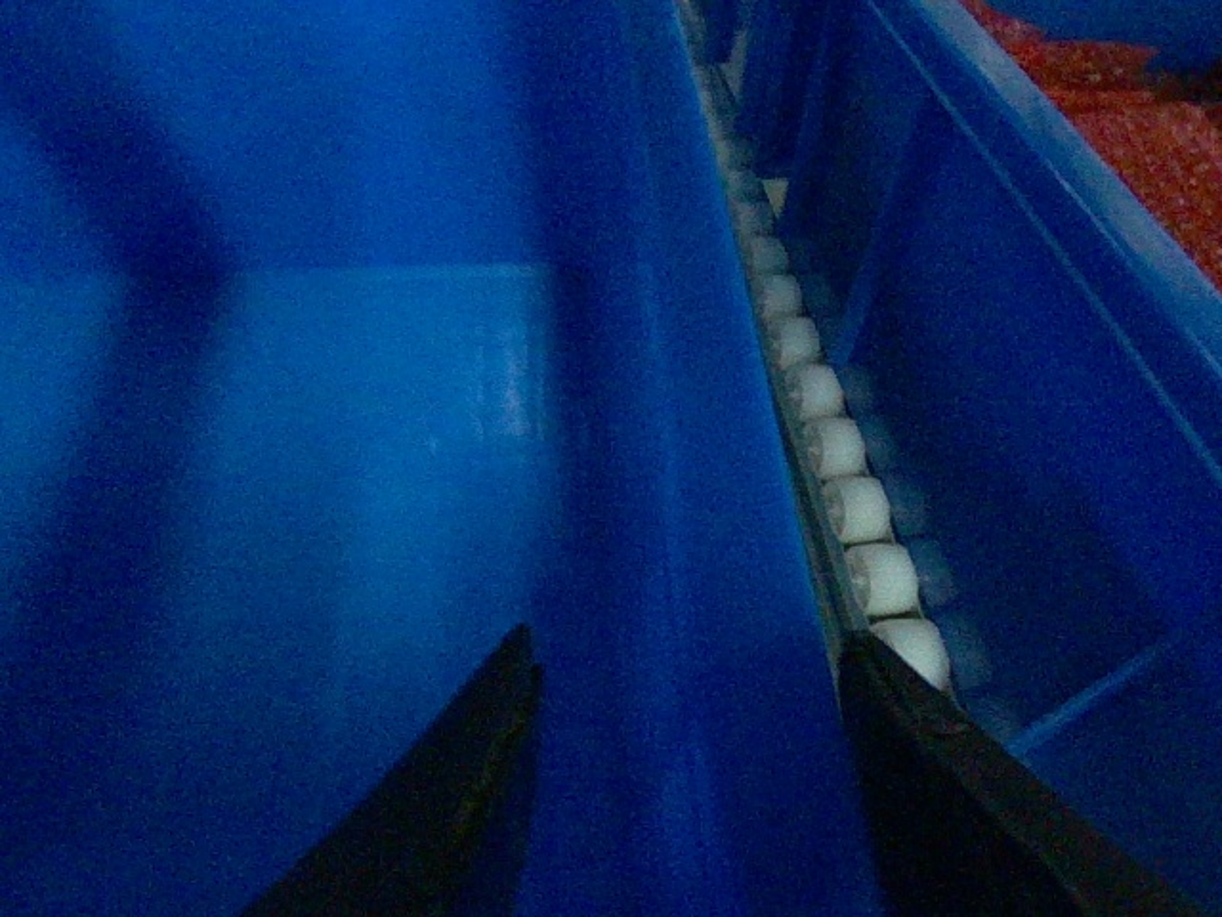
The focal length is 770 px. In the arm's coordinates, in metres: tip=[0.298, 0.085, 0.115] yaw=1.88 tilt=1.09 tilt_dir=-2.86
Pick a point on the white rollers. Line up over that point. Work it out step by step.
White rollers: at (841, 480)
Spot straight below the gripper: (692, 646)
Offset right in the picture ≈ 0.095 m
Offset up in the picture ≈ 0.147 m
Picture right, in the arm's axes = (cos(yaw), sin(yaw)) = (cos(1.88), sin(1.88)) = (-0.304, 0.953)
Picture up, in the arm's axes = (-sin(yaw), cos(yaw)) = (-0.953, -0.304)
Move = offset right · picture right + offset up · picture up = 0.095 · (-0.304, 0.953) + 0.147 · (-0.953, -0.304) = (-0.169, 0.046) m
Target = tip + move = (0.298, 0.085) + (-0.169, 0.046) = (0.129, 0.131) m
Distance to move = √((-0.169)² + 0.046²) = 0.175 m
Lined up before moving (within 0.02 m)? 0.175 ≥ 0.02, so no
